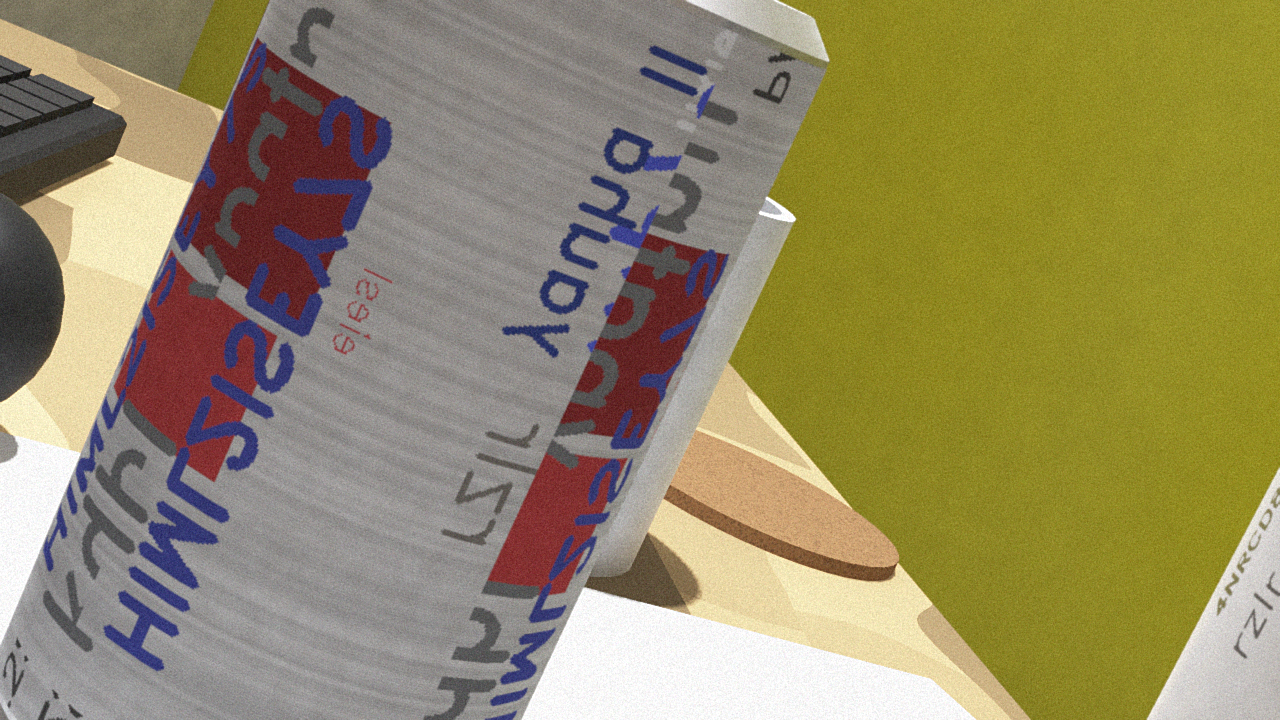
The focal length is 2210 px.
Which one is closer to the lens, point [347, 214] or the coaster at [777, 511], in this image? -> Point [347, 214].
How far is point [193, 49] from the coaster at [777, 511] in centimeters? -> 416.7 centimeters.
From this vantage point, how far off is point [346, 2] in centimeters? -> 25.0 centimeters.
